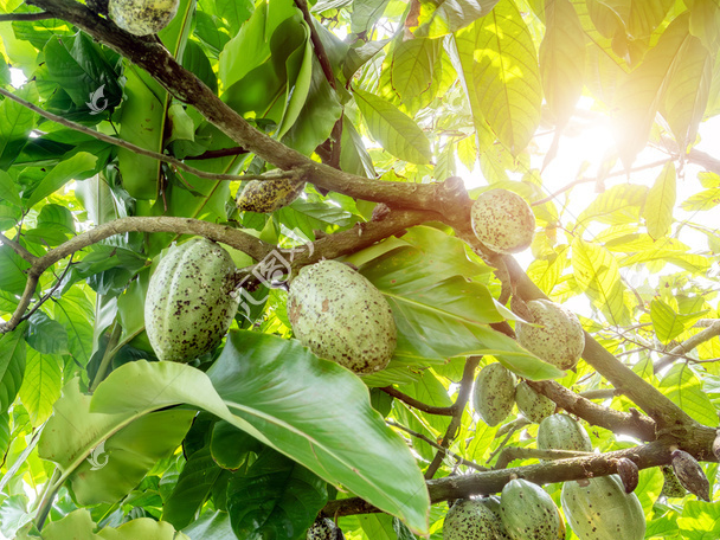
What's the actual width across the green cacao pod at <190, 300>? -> 10.7 cm
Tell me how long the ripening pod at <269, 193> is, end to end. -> 8.7 cm
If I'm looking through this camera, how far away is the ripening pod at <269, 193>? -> 84.4 cm
